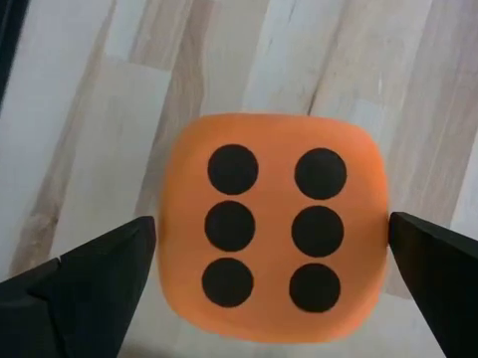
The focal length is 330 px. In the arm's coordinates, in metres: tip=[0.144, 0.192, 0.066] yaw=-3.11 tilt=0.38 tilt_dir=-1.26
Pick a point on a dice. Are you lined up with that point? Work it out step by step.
Dice: at (270, 231)
Going straight down, the gripper lands at: (280, 231)
Error right in the picture ≈ -0.003 m
Error up in the picture ≈ 0.001 m
Picture right, in the arm's axes = (cos(yaw), sin(yaw)) = (cos(-3.11), sin(-3.11)) = (-1.000, -0.032)
Picture up, in the arm's axes = (-sin(yaw), cos(yaw)) = (0.032, -1.000)
Move = error right × picture right + error up × picture up = -0.003 × (-1.000, -0.032) + 0.001 × (0.032, -1.000) = (0.003, -0.001) m
Goal = tip + move = (0.144, 0.192) + (0.003, -0.001) = (0.147, 0.191) m
Length of the move = √(0.003² + (-0.001)²) = 0.003 m
Lined up (within 0.02 m)? 0.003 < 0.02, so yes
